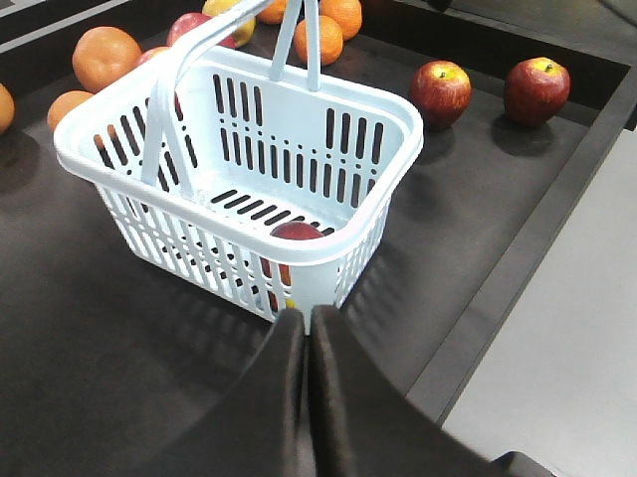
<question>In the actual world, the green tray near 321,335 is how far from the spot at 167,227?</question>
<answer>no green tray in view</answer>
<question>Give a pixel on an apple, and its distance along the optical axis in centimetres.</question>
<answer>297,231, 41.3 centimetres</answer>
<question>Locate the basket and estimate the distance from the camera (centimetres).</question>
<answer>199,214, 32.7 centimetres</answer>
